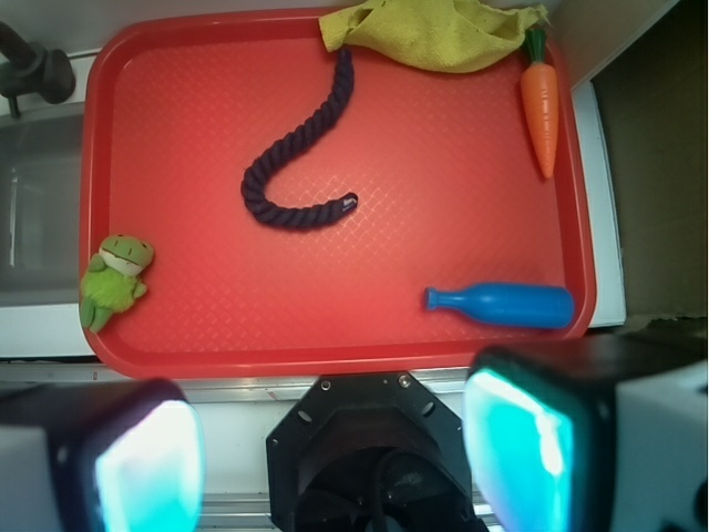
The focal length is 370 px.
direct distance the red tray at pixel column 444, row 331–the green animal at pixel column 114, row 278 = 10 inches
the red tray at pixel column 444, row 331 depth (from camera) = 12 inches
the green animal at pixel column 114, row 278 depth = 11 inches
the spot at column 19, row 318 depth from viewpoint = 12 inches
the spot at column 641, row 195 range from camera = 11 inches
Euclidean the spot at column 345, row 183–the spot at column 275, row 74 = 5 inches
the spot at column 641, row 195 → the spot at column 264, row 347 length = 13 inches
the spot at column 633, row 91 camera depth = 11 inches
